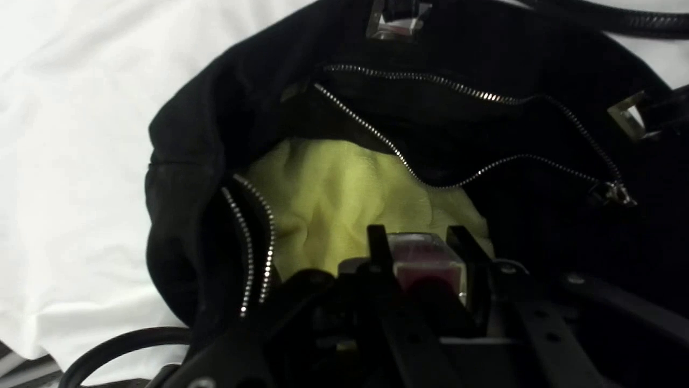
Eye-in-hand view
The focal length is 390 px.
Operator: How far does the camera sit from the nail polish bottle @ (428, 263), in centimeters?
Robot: Around 14.1 cm
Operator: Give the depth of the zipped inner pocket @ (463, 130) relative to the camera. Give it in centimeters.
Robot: Around 22.8 cm
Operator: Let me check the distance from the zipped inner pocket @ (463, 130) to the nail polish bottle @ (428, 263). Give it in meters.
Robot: Around 0.114 m
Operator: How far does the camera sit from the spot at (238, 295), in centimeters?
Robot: Around 15.8 cm
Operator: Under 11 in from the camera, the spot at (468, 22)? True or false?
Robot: True
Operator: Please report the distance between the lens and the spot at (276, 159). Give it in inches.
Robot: Around 10.3 in
